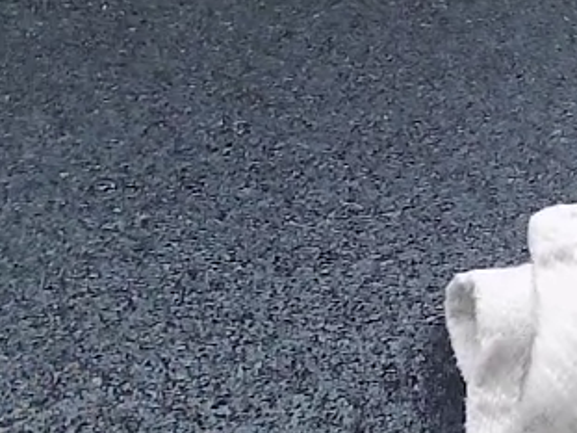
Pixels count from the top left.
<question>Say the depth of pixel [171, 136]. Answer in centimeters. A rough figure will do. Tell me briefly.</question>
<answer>Pixel [171, 136] is at a depth of 31 centimeters.</answer>
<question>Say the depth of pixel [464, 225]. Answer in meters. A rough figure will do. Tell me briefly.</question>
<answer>Pixel [464, 225] lies at roughly 0.30 meters from the camera.</answer>
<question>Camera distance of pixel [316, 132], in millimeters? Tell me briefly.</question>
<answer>Relative to the camera, pixel [316, 132] sits at a depth of 315 millimeters.</answer>
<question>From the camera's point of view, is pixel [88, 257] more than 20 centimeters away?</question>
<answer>yes</answer>
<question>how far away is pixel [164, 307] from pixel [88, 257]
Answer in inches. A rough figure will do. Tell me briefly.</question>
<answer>Between pixel [88, 257] and pixel [164, 307], the distance is 1 inch.</answer>
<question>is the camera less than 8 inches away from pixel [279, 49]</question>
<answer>no</answer>
